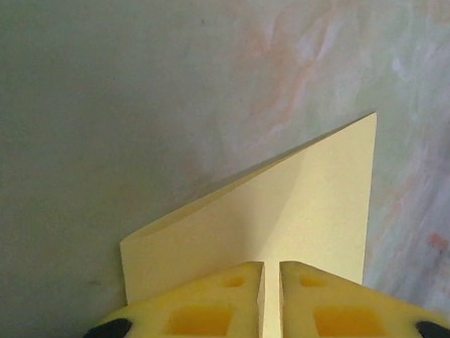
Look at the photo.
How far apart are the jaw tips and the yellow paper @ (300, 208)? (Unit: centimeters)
~1.9 centimeters
